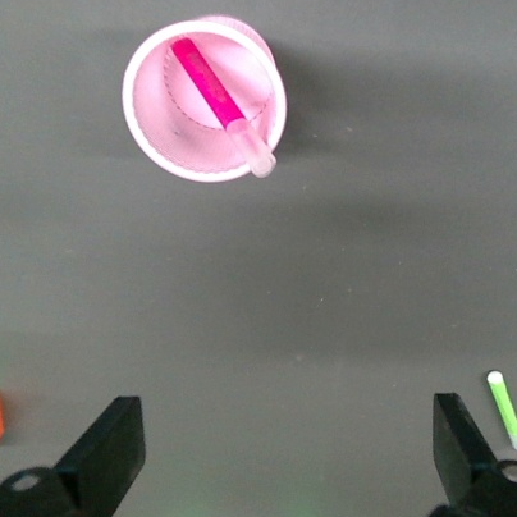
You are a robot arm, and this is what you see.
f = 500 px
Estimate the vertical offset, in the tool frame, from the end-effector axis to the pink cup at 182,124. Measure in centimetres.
up: 12.6
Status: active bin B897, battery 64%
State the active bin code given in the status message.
The active bin code is B897.
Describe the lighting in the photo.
The lighting is fairly soft and even, with blurry shadows on the grey surface.
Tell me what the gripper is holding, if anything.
The gripper isn't holding anything; its jaws are open and empty.
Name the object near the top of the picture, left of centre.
It is a pink cup with a pink stick-like object in it.
